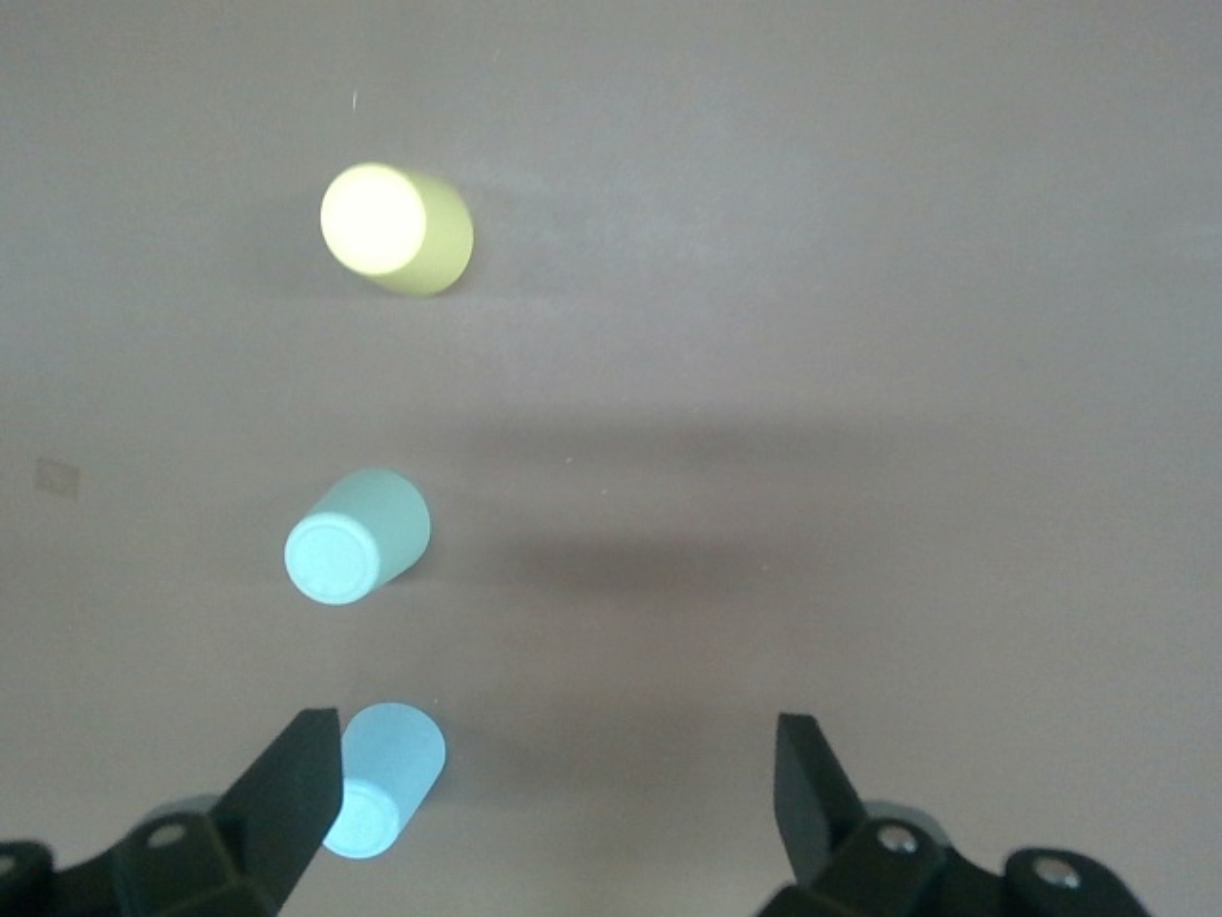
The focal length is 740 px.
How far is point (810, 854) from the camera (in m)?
0.12
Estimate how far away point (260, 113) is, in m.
0.46
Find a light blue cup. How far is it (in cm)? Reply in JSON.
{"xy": [367, 530], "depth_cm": 42.8}
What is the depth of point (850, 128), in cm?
45.5
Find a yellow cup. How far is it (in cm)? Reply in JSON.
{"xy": [396, 228], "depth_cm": 39.1}
